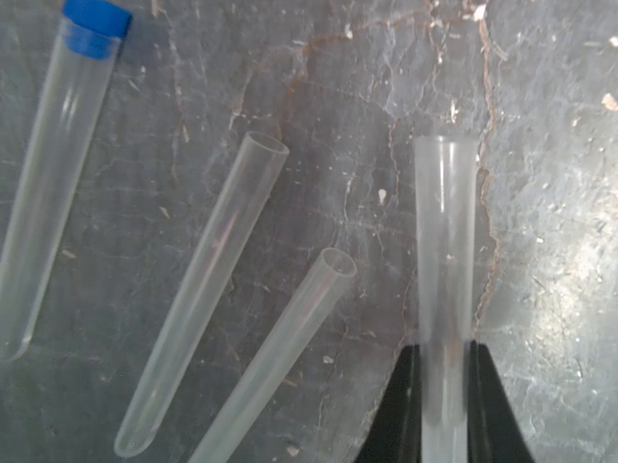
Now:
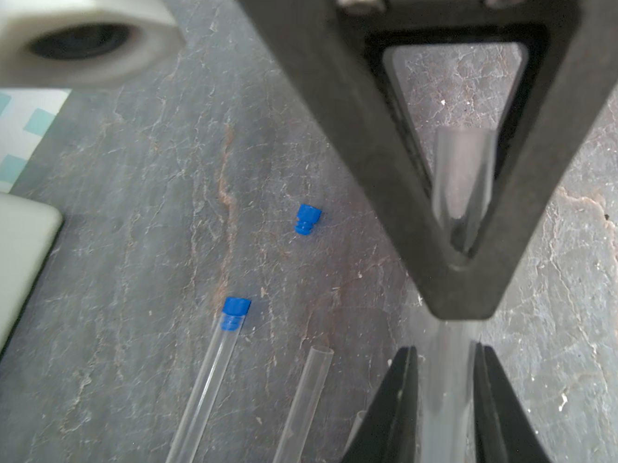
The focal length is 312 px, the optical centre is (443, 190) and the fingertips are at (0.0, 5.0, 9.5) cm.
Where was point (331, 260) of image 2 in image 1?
out of view
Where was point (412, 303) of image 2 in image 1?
[438, 114]
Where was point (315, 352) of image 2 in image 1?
[254, 144]
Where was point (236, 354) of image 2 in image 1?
[115, 104]
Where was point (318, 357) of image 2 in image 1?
[259, 153]
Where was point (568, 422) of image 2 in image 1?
out of view
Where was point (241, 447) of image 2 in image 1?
[138, 238]
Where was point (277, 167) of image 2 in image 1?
out of view
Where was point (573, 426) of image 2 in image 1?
out of view
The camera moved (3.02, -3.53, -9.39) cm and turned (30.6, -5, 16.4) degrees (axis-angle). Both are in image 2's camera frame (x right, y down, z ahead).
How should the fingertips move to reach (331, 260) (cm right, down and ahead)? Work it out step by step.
Match in image 1: out of view, so can't triangulate
Depth ~ 22.9 cm
Right of the camera ~ -8.3 cm
Down from the camera ~ 4.9 cm
Offset = (right, down, depth) - fingertips = (-8.3, 4.9, 22.9) - (0.0, 5.0, 9.5) = (-8.3, -0.1, 13.4) cm
Would closing now pinch that exact spot? no
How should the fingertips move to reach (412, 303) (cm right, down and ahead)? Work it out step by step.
Match in image 1: (438, 114)
Lens distortion: small
Without the rotation = (438, 114) rotated by (-30.6, 5, -16.4) degrees = (469, 283)
Disparity in x = 469 - 412 = 57 px
Pixels from centre = 469 - 443 = 26 px
Depth = (focal length * move right - pixels from centre * move ahead) / disparity = (312 * 3.02 - 26 * (-9.39)) / 57 = (942.24 - (-244.14)) / 57 = 1186.38 / 57 = 20.8 cm
Right of the camera ~ -2.1 cm
Down from the camera ~ 7.1 cm
Offset = (right, down, depth) - fingertips = (-2.1, 7.1, 20.8) - (0.0, 5.0, 9.5) = (-2.1, 2.1, 11.3) cm
Would closing now pinch that exact spot? no
